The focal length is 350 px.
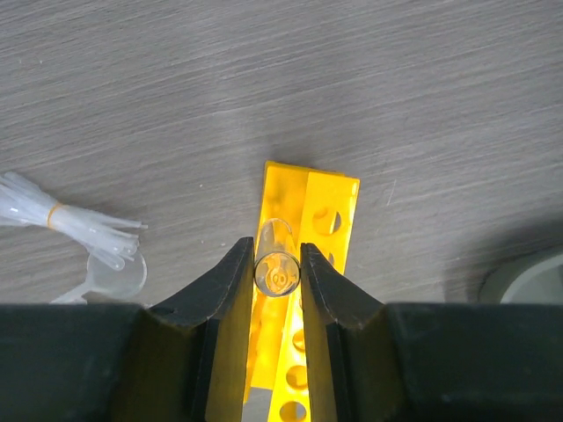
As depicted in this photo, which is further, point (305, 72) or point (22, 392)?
point (305, 72)

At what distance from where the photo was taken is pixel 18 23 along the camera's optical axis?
0.33 metres

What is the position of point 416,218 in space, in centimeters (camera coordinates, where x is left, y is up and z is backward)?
(-13.5, -0.8, -34.8)

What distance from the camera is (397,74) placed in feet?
1.09

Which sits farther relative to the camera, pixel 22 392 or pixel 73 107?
pixel 73 107

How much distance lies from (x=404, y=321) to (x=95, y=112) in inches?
15.05

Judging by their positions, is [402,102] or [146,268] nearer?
[402,102]

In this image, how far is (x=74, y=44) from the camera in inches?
13.19

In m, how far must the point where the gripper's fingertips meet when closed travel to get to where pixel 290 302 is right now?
0.13

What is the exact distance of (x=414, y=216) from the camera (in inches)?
13.69

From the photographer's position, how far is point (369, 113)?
33.7 cm

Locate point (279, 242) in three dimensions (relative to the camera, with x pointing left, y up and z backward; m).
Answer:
(0.002, -0.015, -0.161)

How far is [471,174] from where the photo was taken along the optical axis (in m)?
0.34

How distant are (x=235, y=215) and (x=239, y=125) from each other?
9.0 centimetres

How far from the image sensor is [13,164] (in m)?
0.35

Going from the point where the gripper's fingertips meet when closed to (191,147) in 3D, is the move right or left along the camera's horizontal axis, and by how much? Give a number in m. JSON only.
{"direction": "left", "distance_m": 0.089}

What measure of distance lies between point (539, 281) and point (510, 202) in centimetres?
8.8

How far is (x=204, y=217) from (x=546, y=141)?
0.35m

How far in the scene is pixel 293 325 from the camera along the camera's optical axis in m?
0.27

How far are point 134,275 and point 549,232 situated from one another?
43.0 cm

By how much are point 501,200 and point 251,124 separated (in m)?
0.26

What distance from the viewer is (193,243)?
355 mm

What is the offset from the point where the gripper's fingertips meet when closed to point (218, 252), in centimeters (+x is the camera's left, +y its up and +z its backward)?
(6.3, -2.5, -20.6)

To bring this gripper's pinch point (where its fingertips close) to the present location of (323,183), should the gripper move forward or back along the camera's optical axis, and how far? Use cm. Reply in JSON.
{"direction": "forward", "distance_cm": 10.6}

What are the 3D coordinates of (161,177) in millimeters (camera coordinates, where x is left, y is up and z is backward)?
(123, 34, -348)
